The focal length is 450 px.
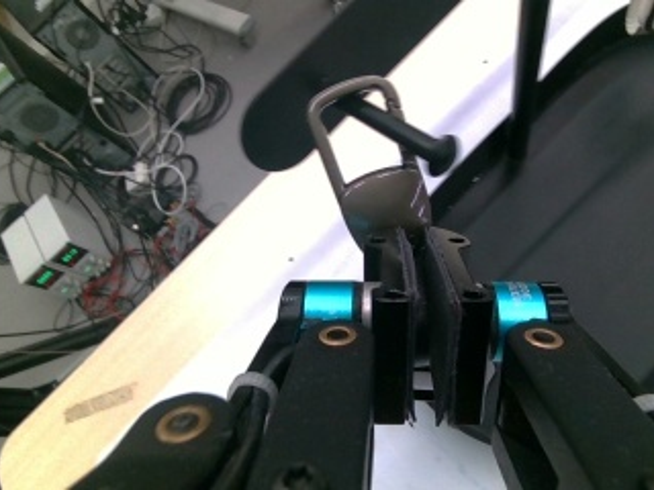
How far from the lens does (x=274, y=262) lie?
0.336 metres

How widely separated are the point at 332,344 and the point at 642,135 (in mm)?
270

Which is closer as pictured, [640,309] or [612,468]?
[612,468]

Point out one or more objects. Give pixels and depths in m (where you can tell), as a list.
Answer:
- grey metal tag (383, 192)
- black peg (417, 141): 0.093 m

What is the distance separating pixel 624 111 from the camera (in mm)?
255

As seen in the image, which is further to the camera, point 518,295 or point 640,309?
point 640,309

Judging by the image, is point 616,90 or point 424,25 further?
point 616,90

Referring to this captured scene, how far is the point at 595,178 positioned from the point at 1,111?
132.2 cm

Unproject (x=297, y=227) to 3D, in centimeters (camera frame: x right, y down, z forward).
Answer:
(-2.1, -1.3, 33.9)

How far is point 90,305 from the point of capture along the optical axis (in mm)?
1258

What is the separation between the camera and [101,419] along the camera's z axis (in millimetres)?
354

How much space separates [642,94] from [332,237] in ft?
0.709

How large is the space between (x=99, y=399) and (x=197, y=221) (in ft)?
2.895

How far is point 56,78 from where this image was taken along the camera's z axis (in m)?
1.302

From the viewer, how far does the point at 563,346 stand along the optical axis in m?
0.065

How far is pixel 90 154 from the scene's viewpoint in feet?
4.340

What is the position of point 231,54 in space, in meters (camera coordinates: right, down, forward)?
(-0.290, -0.592, 1.405)

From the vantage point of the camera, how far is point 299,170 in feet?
1.174
